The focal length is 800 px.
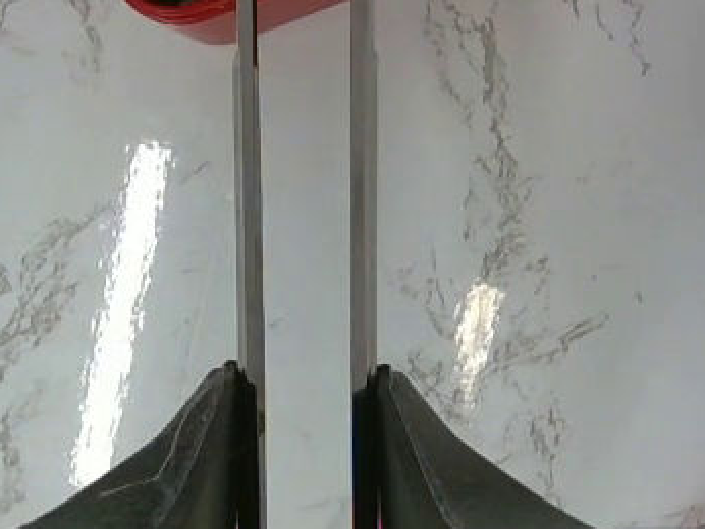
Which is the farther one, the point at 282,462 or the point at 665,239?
the point at 282,462

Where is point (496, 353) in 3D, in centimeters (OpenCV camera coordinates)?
(5.2, 3.2, 29.0)

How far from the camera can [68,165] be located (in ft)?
0.946

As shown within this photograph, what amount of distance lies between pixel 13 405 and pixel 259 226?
4.81 inches

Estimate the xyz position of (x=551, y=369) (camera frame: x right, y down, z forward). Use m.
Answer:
(0.071, 0.038, 0.290)

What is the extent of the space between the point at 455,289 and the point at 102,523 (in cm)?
22.0

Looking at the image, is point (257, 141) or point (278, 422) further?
point (278, 422)

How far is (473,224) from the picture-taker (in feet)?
0.930

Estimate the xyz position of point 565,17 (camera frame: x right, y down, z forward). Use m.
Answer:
(0.071, -0.083, 0.271)

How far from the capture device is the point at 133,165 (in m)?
0.287

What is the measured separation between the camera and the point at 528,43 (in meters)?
0.273

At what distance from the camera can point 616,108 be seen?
27.5cm

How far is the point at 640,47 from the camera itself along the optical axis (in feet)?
0.891

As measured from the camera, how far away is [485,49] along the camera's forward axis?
274 mm

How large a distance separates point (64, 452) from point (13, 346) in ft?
0.151

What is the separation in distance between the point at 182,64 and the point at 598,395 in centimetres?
19.0

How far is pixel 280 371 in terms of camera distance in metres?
0.295

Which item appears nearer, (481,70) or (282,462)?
(481,70)

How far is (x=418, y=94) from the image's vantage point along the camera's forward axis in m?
0.278

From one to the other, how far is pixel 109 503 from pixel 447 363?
0.710ft

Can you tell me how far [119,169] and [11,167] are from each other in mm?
41
